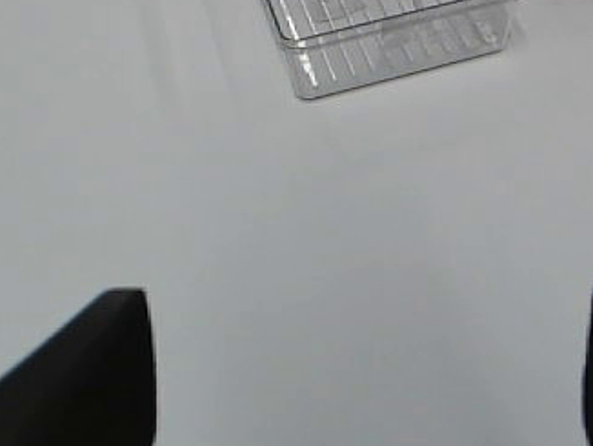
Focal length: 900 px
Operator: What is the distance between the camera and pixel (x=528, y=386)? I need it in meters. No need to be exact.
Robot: 0.38 meters
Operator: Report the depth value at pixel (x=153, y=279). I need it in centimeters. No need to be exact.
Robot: 42 centimeters
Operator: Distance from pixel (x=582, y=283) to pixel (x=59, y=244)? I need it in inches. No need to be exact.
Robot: 9 inches
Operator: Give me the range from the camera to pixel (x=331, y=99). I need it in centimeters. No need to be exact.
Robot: 47 centimeters
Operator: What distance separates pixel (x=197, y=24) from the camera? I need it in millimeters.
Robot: 513 millimeters
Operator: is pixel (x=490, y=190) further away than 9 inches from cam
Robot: Yep
